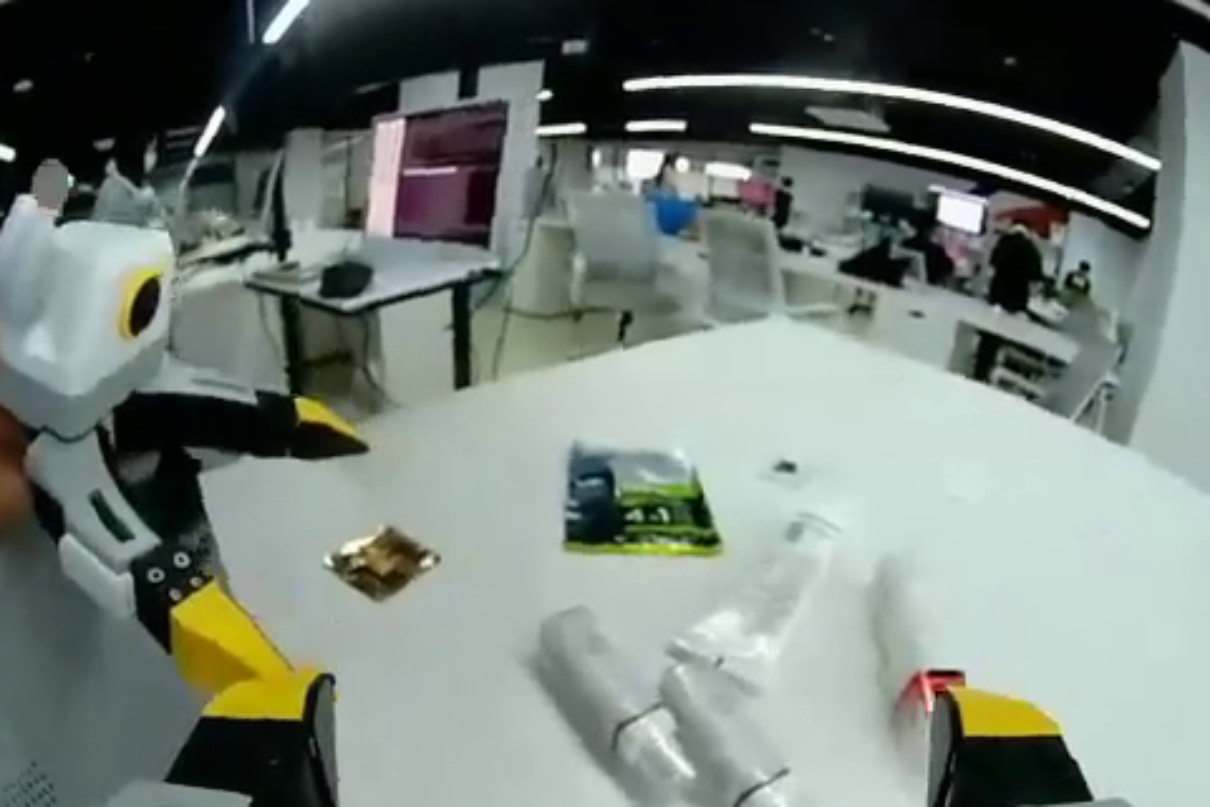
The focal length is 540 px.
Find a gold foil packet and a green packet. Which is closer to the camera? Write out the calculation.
Gold foil packet: at (376, 563), depth ≈ 33.6 cm
Green packet: at (636, 500), depth ≈ 43.4 cm
Depths: 33.6 < 43.4
Closer to the camera: gold foil packet
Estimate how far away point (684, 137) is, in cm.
482.0
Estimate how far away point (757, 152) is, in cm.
465.0
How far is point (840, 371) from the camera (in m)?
0.85
